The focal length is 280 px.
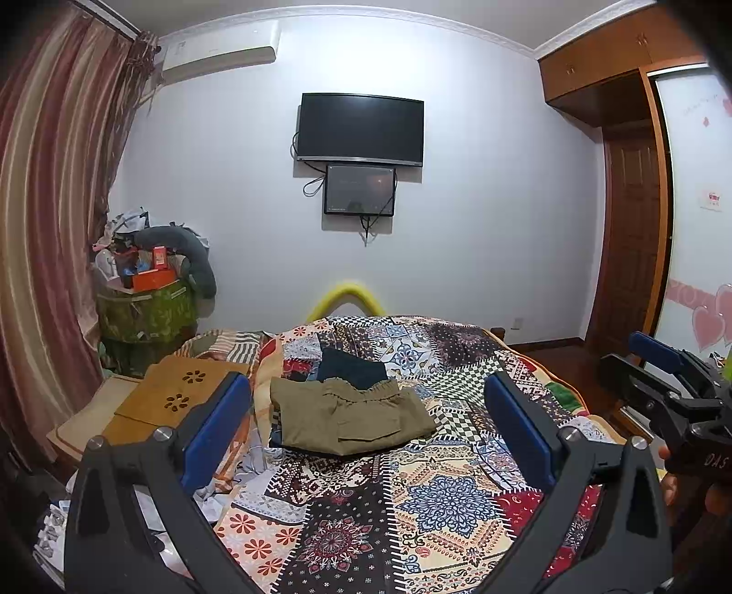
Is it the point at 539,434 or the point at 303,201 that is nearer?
the point at 539,434

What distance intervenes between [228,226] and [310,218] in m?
0.524

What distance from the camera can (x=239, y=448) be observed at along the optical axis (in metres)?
0.545

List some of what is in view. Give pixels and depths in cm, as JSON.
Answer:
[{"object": "patchwork bedspread", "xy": [439, 498], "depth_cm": 30.6}, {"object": "smaller screen", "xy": [359, 190], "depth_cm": 151.6}, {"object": "green basket", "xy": [147, 315], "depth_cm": 116.5}, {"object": "dark television", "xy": [362, 128], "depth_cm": 141.8}, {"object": "dark navy folded garment", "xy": [352, 368], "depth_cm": 72.7}, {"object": "wooden lap desk", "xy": [181, 393], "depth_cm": 63.5}]

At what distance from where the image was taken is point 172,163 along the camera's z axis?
1381 mm

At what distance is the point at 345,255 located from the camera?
1.684m

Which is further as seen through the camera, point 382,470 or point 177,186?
point 177,186

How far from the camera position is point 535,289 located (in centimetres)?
190.1

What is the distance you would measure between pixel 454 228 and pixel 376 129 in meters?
0.784

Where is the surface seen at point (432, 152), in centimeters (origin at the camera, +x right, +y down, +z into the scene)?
(39.8, -88.2, 156.1)

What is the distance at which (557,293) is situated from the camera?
6.363 ft

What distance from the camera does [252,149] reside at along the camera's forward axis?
1446 mm

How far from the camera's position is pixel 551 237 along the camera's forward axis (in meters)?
1.798

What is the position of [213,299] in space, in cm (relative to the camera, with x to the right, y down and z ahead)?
(-101.8, 3.3, 165.4)

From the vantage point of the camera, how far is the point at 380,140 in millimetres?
1449

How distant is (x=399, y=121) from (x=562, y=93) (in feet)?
4.366

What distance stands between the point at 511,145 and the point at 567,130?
69.8 centimetres

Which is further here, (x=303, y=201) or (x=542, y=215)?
(x=542, y=215)
